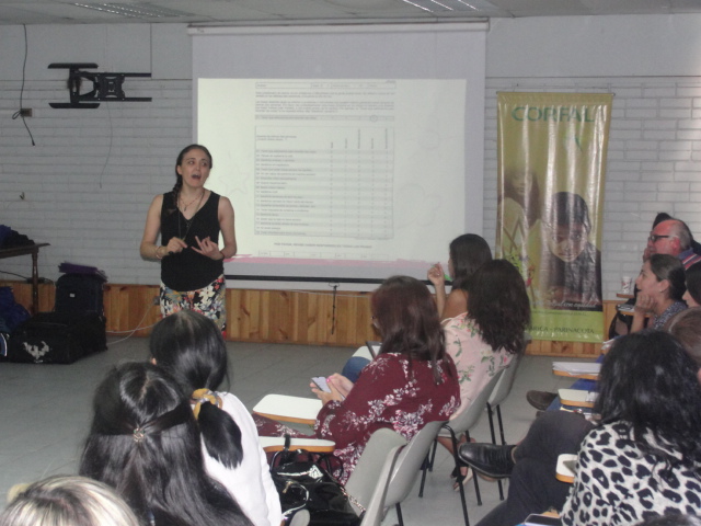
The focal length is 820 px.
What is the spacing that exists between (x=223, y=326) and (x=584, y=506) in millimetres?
2458

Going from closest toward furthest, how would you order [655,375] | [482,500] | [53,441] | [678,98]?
[655,375] → [482,500] → [53,441] → [678,98]

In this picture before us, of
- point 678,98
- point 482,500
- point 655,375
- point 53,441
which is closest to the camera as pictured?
point 655,375

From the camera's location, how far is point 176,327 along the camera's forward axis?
7.13 ft

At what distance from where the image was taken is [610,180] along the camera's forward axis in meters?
6.84

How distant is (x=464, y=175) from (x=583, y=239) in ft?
3.64

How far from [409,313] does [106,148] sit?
542cm

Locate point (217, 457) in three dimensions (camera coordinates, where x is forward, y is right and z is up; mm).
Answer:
(1815, -295, -430)

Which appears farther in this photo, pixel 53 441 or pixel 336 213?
pixel 336 213

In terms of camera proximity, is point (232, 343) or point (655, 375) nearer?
point (655, 375)

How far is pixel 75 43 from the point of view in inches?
293

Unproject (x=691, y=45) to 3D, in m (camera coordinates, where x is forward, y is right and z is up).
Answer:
(6.55, 2.73, 1.74)

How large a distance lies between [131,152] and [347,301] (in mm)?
2404

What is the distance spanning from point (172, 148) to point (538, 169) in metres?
3.25

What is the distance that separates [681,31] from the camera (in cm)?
654

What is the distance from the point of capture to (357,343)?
7254 millimetres

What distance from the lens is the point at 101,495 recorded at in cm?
99

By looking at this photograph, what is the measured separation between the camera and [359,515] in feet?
7.78

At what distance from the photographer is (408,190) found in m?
6.91

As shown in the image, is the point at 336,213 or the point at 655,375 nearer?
the point at 655,375

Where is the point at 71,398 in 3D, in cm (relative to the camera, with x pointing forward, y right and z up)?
(558, -190, -92)

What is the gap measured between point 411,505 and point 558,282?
3524mm

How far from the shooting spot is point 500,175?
688 centimetres
